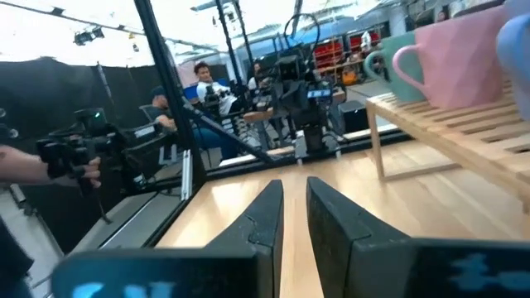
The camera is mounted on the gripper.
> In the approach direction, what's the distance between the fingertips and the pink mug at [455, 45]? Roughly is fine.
20 cm.
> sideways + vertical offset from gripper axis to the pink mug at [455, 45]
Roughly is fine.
Right by 18 cm and up by 6 cm.
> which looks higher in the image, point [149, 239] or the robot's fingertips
The robot's fingertips.
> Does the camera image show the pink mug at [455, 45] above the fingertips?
Yes.
